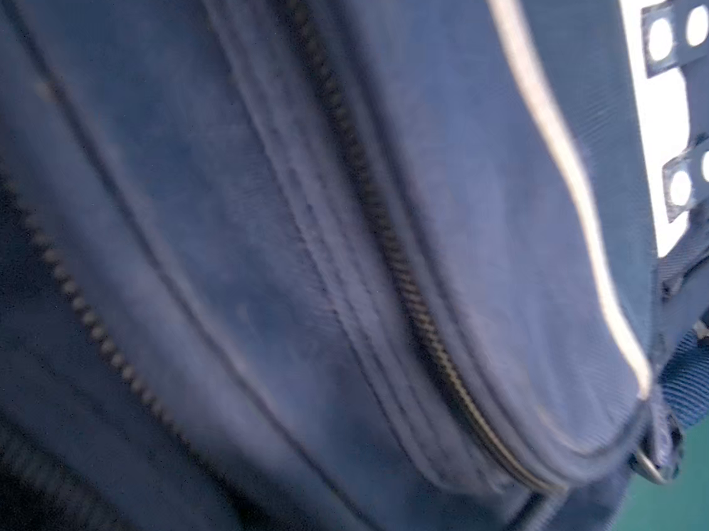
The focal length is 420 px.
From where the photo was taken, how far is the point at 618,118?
12.1cm

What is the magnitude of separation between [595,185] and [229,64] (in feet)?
0.30

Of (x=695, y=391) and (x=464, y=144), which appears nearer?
(x=464, y=144)

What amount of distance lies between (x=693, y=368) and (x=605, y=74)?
157mm

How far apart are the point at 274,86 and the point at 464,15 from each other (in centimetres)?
3.6

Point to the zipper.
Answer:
(390,236)

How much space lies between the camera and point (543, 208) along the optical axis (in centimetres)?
8.8

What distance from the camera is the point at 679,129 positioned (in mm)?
179

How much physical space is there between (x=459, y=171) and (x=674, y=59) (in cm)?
16.9

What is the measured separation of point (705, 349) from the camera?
7.72 inches

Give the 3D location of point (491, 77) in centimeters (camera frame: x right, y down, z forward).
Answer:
(2.6, -3.2, 8.0)

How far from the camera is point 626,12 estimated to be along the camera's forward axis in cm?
15.7

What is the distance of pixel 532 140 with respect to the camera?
0.09m

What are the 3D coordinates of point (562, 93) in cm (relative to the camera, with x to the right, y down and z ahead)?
(4.9, -3.7, 9.7)

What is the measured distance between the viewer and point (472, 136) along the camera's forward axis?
3.00 inches

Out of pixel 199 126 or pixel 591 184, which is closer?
pixel 199 126

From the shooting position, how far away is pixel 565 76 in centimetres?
9.9

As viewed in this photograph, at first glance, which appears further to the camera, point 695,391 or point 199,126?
point 695,391
